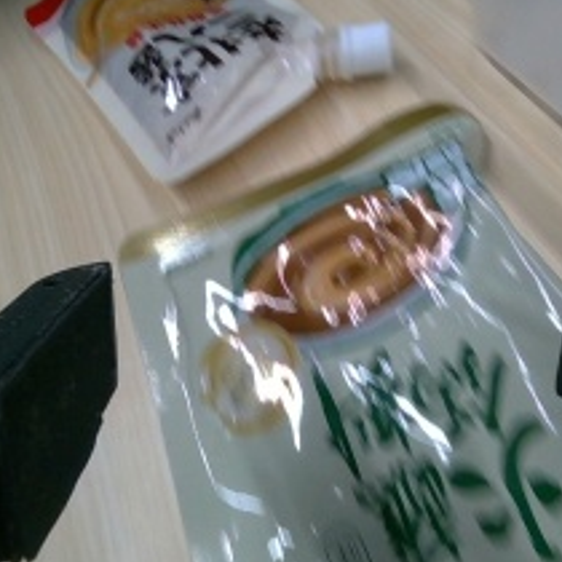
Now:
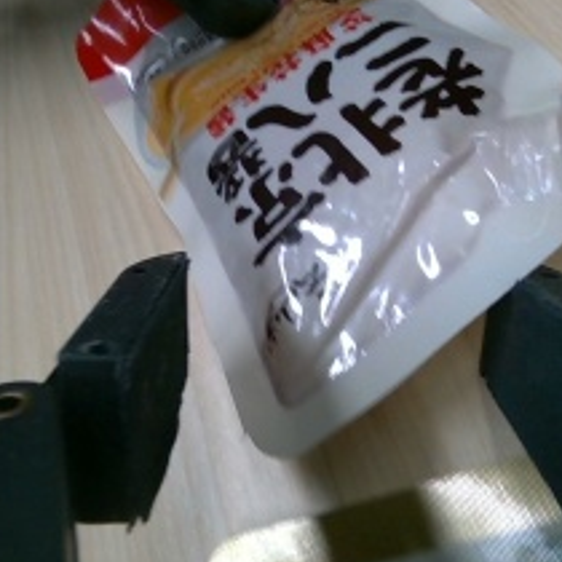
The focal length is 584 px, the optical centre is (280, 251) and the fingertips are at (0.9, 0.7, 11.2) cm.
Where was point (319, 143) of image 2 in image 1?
[196, 48]
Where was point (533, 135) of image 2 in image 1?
[302, 47]
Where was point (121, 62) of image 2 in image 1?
[53, 10]
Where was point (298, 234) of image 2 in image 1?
[186, 94]
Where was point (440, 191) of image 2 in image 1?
[258, 70]
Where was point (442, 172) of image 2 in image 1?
[260, 62]
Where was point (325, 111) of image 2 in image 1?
[199, 38]
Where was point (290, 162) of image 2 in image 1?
[179, 58]
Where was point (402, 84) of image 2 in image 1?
[241, 26]
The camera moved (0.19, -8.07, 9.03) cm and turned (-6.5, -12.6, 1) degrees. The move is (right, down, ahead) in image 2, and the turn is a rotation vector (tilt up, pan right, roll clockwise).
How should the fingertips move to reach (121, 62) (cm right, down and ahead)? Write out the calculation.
Same point in image 1: (53, 10)
Lens distortion: small
With the camera's turn undone = (53, 10) rotated by (6.5, 12.6, -1) degrees = (179, -51)
Disparity in y = -51 − 62 = -113 px
Pixels from centre = -51 − 251 = -302 px
Depth = (focal length × move down − pixels from centre × move ahead) ÷ disparity = (584 × (-8.07) − (-302) × 9.03) ÷ (-113) = (-4712.88 − (-2727.06)) ÷ (-113) = -1985.82 ÷ (-113) = 17.6 cm
Right of the camera = (x − centre x) × depth ÷ focal length = (121 − 280) × 17.6 ÷ 584 = -4.8 cm
Down from the camera = (y − centre y) × depth ÷ focal length = (62 − 251) × 17.6 ÷ 584 = -5.7 cm
Offset = (right, down, depth) − fingertips = (-4.8, -5.7, 17.6) − (0.9, 0.7, 11.2) = (-5.7, -6.4, 6.4) cm
Between the fingers? no
